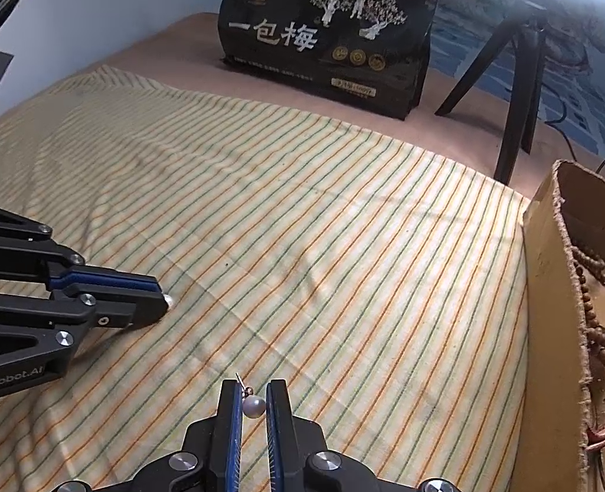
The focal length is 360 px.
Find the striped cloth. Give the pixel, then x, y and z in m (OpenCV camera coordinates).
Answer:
[320,235], at (0.011, -0.006, 0.219)

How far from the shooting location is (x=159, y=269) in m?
0.196

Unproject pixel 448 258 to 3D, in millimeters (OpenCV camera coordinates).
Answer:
(93, 6, 218)

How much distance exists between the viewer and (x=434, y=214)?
244 mm

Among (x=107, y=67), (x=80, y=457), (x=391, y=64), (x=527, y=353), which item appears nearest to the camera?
(x=80, y=457)

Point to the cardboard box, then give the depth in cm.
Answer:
[550,282], 16.3 cm

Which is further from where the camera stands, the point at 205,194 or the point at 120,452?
the point at 205,194

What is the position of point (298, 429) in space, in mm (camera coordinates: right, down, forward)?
(0, 47, 86)

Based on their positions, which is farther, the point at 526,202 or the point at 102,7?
the point at 102,7

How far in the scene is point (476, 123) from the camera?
376 mm

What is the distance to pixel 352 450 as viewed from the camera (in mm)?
138

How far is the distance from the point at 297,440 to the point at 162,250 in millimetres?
157

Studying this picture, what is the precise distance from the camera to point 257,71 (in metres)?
0.394

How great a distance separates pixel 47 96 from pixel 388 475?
1.715ft

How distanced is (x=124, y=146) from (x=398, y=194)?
223mm

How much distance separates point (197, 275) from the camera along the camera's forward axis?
0.194m

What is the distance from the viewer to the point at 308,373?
0.528 feet

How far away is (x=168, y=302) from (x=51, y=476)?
0.362ft

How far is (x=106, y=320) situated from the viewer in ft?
0.460
